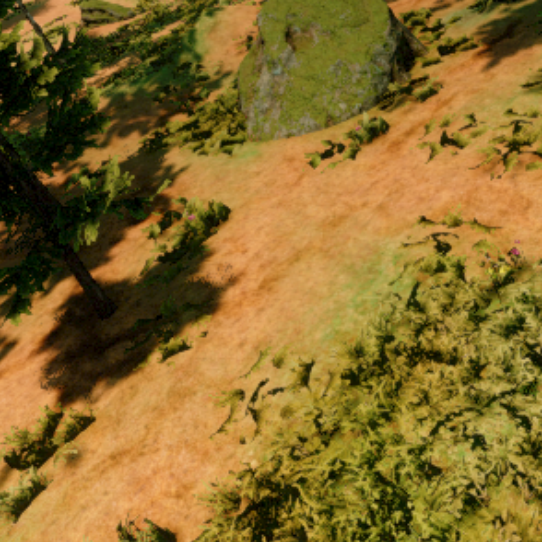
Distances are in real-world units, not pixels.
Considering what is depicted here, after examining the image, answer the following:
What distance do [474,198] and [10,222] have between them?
406cm

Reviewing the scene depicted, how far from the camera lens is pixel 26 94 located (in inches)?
190

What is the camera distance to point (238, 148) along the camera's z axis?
7860 mm

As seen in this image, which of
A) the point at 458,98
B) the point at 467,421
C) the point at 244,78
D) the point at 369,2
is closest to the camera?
the point at 467,421

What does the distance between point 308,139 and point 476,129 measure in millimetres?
2243

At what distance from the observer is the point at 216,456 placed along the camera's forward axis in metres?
4.11

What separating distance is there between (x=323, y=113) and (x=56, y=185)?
15.9 ft

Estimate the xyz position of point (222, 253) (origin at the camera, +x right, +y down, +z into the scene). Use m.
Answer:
(-0.46, -0.22, 5.98)

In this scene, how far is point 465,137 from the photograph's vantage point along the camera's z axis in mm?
5539

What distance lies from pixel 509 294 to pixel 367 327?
101 cm

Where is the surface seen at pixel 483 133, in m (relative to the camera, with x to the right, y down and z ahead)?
(2.10, -1.35, 5.51)

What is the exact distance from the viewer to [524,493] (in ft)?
9.84

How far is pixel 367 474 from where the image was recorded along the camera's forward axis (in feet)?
11.2

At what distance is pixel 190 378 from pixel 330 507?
5.61 ft

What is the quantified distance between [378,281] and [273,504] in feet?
5.87

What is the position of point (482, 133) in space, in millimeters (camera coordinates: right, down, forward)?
(2090, -1355, 5524)

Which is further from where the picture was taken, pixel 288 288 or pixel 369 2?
pixel 369 2

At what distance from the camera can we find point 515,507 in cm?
298

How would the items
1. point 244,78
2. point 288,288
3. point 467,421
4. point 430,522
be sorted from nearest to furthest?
point 430,522
point 467,421
point 288,288
point 244,78

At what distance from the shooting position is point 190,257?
6.15 meters

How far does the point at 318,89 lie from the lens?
7.40 m

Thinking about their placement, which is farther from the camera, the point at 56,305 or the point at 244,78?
the point at 244,78

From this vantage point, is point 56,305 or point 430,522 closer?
point 430,522
